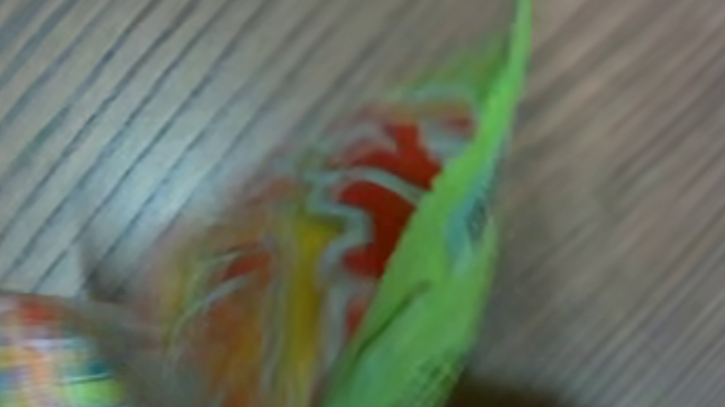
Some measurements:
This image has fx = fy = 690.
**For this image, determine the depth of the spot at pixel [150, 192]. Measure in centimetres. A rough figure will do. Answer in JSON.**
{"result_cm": 20}

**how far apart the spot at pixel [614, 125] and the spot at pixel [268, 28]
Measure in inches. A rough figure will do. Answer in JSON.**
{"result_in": 4}

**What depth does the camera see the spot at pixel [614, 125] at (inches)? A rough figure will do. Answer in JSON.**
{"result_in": 9}

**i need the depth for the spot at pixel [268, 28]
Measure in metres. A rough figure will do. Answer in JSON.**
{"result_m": 0.21}

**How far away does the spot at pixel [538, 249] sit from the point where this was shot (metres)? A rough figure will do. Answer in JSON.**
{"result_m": 0.21}

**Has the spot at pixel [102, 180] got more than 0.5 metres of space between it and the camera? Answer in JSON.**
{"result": false}

